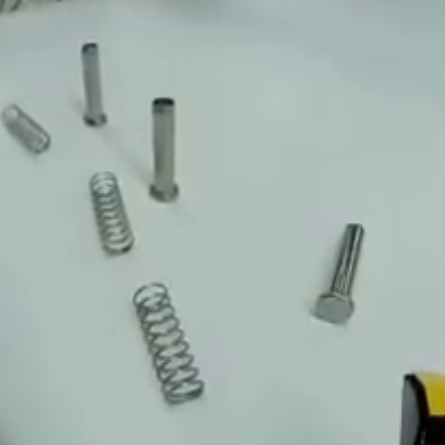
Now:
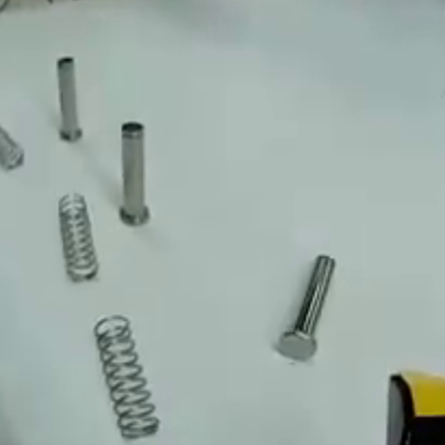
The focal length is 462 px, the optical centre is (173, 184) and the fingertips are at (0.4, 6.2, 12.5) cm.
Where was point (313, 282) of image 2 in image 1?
[344, 249]
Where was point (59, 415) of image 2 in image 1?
[99, 385]
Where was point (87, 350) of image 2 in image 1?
[127, 319]
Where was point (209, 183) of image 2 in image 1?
[235, 161]
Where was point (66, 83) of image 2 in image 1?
[90, 69]
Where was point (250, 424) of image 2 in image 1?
[291, 387]
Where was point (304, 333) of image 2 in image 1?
[341, 294]
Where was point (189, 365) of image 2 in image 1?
[228, 331]
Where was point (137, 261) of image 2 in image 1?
[170, 235]
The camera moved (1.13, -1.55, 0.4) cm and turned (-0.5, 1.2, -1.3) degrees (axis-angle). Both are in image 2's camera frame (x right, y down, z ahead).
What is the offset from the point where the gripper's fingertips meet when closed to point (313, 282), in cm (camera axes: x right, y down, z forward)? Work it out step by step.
Match in image 1: (344, 249)
Lens distortion: large, but it mostly cancels out here
With the camera's turn undone = (344, 249) rotated by (0.5, -1.2, 1.3) degrees = (331, 248)
Parallax in y = 248 - 282 = -34 px
Pixels from centre = 248 - 184 = 64 px
Depth = (focal length * move down - pixels from centre * move ahead) / parallax = (462 * (-1.55) - 64 * 0.4) / (-34) = (-716.1 - 25.6) / (-34) = -741.7 / (-34) = 21.8 cm
Right of the camera ~ 6.9 cm
Down from the camera ~ 4.9 cm
From the fingertips = (right, down, depth) - fingertips = (6.9, 4.9, 21.8) - (0.4, 6.2, 12.5) = (6.5, -1.3, 9.3) cm
Would closing now pinch that exact spot? no
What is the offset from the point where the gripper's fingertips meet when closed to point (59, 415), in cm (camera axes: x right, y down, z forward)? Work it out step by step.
Match in image 1: (99, 385)
Lens distortion: too large to triangulate
Depth by eye ~ 16.2 cm
Right of the camera ~ -4.5 cm
Down from the camera ~ 9.1 cm
From the fingertips = (right, down, depth) - fingertips = (-4.5, 9.1, 16.2) - (0.4, 6.2, 12.5) = (-4.9, 2.9, 3.7) cm
Would closing now pinch that exact spot? no
